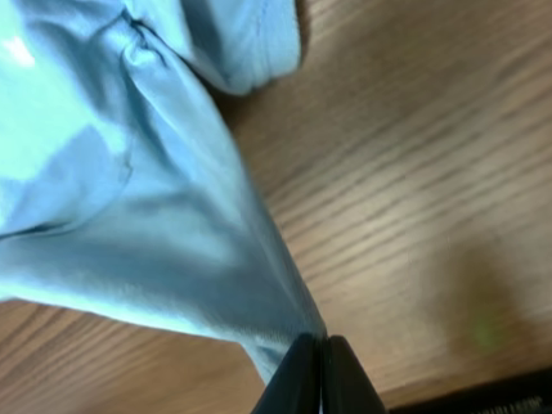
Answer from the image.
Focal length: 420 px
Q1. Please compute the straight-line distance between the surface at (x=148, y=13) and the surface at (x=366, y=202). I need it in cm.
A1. About 13 cm.

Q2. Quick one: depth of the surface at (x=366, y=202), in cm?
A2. About 21 cm.

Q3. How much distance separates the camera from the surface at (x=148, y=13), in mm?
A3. About 184 mm.

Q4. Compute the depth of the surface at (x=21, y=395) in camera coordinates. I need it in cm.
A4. About 37 cm.

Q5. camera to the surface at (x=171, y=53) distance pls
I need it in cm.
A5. About 19 cm.

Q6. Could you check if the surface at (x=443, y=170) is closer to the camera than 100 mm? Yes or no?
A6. No.

